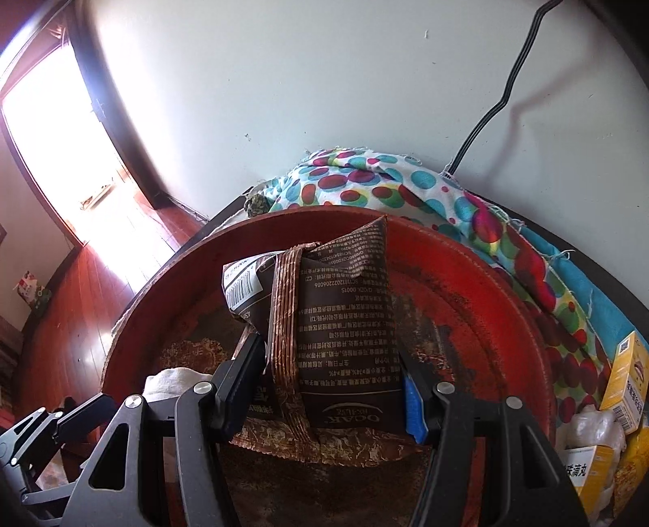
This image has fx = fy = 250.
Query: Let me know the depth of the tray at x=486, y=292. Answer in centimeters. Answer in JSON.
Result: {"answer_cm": 14.4}
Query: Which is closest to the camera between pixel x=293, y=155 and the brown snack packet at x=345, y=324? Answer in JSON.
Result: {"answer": "brown snack packet at x=345, y=324"}
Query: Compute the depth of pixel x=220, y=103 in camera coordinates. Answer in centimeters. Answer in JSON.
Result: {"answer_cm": 41.5}
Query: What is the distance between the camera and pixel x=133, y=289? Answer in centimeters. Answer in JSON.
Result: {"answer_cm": 115.6}
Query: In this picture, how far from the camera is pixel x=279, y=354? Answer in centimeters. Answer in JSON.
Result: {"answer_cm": 9.0}
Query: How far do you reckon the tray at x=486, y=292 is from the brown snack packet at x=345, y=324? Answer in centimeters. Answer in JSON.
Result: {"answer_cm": 11.6}
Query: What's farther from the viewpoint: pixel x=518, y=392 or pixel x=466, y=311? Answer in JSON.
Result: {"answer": "pixel x=466, y=311"}
